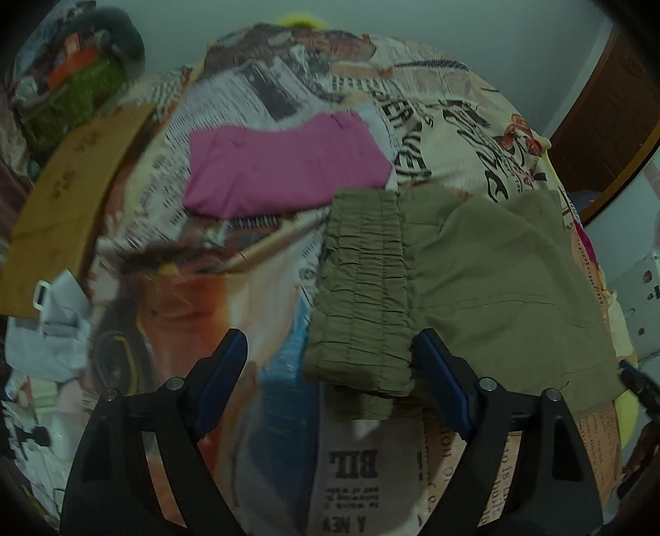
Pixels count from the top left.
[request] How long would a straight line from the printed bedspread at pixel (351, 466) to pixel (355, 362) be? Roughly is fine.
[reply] 75 millimetres
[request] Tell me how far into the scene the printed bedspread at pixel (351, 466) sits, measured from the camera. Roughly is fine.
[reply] 113 millimetres
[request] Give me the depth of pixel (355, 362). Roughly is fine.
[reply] 105 millimetres
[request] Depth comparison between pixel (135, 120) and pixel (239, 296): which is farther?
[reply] pixel (135, 120)
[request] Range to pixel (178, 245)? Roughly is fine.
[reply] 206 millimetres
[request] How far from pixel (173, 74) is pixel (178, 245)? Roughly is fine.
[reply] 757 millimetres
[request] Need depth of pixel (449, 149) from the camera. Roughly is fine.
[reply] 279 millimetres
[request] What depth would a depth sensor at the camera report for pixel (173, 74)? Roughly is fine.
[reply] 513 millimetres
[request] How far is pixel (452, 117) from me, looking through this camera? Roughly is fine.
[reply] 321 millimetres
